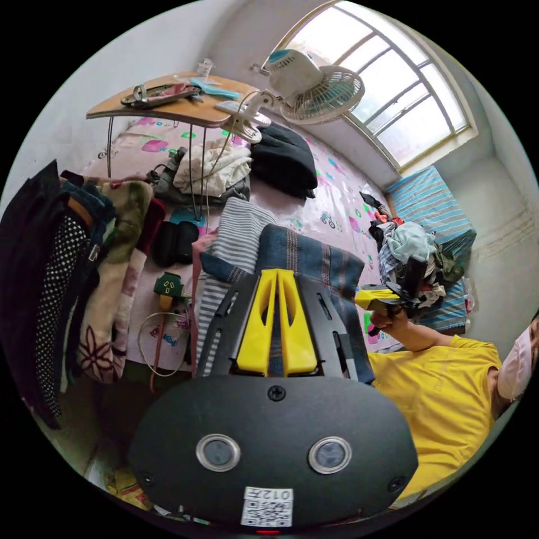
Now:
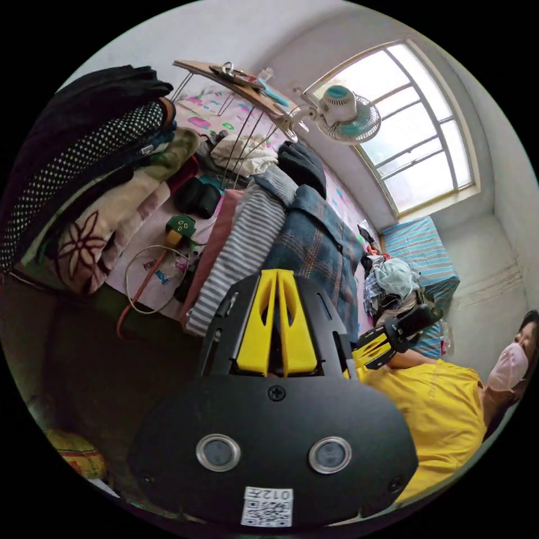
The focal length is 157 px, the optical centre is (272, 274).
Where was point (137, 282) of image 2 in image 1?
[151, 350]
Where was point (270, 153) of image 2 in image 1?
[239, 154]
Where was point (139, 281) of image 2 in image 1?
[152, 348]
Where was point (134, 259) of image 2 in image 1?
[141, 331]
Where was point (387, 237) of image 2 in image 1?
[394, 194]
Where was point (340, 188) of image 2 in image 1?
[332, 156]
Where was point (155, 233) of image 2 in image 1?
[148, 299]
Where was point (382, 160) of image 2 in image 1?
[369, 116]
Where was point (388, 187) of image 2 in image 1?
[383, 142]
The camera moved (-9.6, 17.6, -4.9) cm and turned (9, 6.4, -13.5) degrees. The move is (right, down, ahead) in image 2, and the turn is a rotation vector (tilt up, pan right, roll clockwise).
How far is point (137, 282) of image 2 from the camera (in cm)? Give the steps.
Match in image 1: (151, 350)
Lens distortion: too large to triangulate
Depth ~ 34.3 cm
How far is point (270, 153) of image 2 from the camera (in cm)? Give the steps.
Match in image 1: (239, 154)
Lens distortion: too large to triangulate
Depth ~ 71.3 cm
